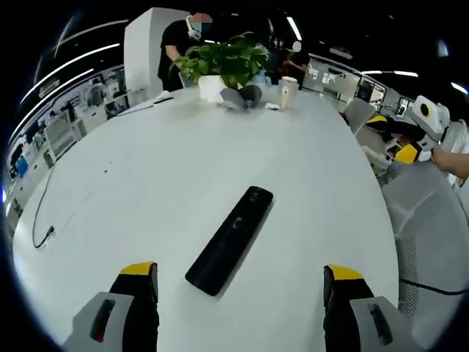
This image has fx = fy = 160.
### Pulled directly away from the camera, would the potted plant lead the way ahead of the long black remote control?
yes

### Moving the paper cup and the long black remote control only sideways so that one eclipses the other as seen from the camera, which does the eclipsing, the paper cup or the long black remote control?
the long black remote control

### If the picture loses rows of pixels from its top, does the long black remote control outlast the potted plant?
yes

